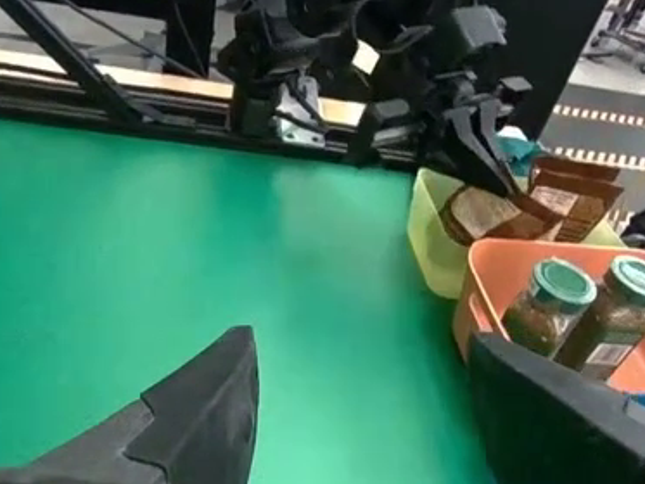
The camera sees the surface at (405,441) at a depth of 39.1 cm.
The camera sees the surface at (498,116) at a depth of 47.0 cm.
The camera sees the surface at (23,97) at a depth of 62.7 cm.
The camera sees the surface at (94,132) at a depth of 62.2 cm.
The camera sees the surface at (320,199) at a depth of 60.9 cm.
